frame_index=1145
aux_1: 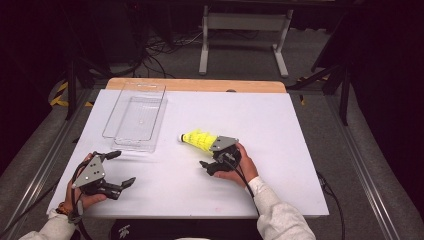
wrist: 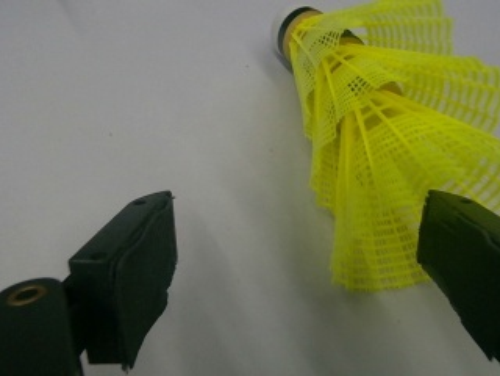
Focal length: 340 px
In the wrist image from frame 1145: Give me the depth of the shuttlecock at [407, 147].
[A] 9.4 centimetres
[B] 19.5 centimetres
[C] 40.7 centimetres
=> [A]
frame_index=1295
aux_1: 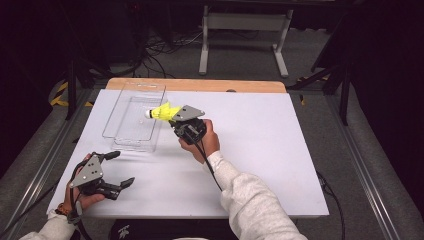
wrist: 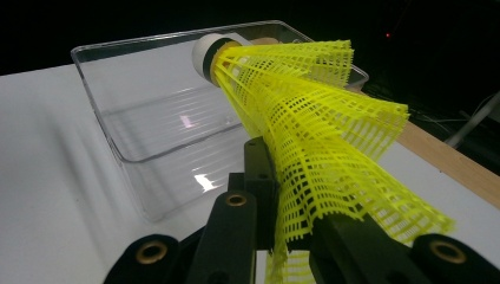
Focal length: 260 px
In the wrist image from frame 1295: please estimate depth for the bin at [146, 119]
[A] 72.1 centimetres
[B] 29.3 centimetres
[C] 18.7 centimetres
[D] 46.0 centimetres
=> [B]
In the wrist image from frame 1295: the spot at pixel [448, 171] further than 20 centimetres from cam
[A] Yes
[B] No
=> [A]
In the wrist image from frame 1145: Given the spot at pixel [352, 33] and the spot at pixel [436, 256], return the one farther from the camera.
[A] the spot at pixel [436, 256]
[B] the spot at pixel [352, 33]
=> [B]
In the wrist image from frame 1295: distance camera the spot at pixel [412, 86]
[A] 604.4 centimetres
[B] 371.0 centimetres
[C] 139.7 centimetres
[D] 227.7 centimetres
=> [C]
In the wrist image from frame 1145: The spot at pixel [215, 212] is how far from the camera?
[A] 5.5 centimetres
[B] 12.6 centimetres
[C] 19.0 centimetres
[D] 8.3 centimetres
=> [B]
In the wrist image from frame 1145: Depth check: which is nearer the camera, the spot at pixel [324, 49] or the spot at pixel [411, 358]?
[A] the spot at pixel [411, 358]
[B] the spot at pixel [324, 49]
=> [A]
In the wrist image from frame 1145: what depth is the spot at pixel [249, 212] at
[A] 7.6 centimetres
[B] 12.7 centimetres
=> [B]
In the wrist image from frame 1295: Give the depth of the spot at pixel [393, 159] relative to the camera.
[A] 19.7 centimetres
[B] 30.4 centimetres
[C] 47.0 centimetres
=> [B]
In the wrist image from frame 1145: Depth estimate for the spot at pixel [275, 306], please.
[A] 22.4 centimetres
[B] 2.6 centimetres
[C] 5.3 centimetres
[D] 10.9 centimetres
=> [D]
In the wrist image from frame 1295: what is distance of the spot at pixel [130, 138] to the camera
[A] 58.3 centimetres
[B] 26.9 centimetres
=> [B]
